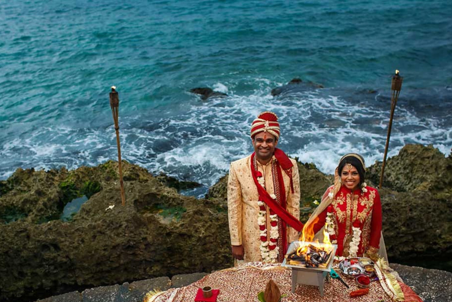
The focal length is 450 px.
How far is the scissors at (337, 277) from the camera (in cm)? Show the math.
Opposite edges: (330, 270), (349, 288)
Actual size across the view ~ 22.7 cm
Apparent size = sqrt((349 - 330)**2 + (288 - 270)**2) = 26 px
Depth = focal length * actual size / apparent size = 450 * 22.7 / 26 = 392.9 cm
